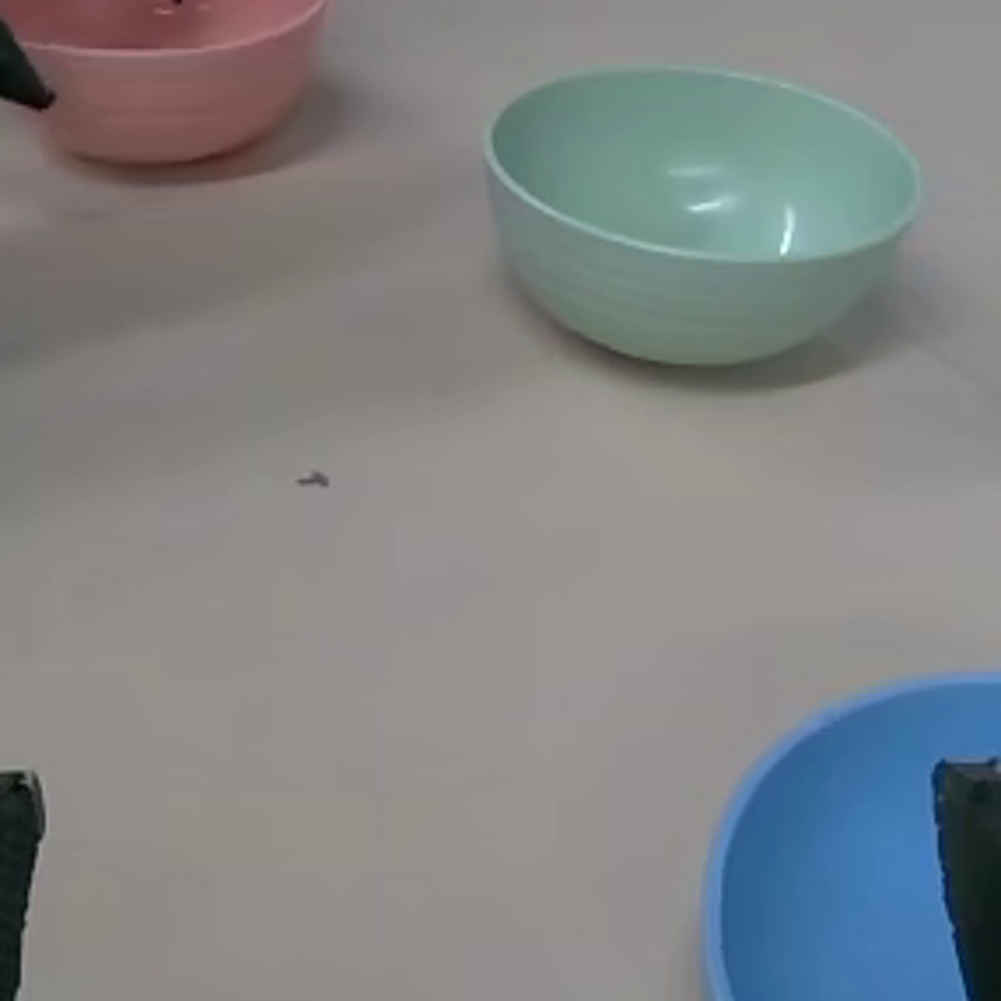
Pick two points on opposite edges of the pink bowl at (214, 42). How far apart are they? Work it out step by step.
True size ≈ 9.6 cm
Endpoints: (30, 53), (317, 37)
Size in pixels = √((317 - 30)² + (53 - 37)²) = 287 px
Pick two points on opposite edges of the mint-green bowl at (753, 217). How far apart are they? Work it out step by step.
True size ≈ 12.5 cm
Endpoints: (498, 217), (911, 217)
Size in pixels = 911 - 498 = 413 px
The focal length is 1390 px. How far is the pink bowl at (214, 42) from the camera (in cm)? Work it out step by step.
Distance = focal length × true size / size in pixels = 1390 × 9.6 / 287 = 46.5 cm
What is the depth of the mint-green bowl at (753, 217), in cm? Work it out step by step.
Distance = focal length × true size / size in pixels = 1390 × 12.5 / 413 = 42.1 cm
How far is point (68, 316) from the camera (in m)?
0.428
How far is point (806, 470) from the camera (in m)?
0.384
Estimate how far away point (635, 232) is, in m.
0.455
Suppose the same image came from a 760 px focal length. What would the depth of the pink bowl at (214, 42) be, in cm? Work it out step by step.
Distance = focal length × true size / size in pixels = 760 × 9.6 / 287 = 25.4 cm
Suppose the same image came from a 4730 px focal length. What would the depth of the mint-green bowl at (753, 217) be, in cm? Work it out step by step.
Distance = focal length × true size / size in pixels = 4730 × 12.5 / 413 = 143.2 cm
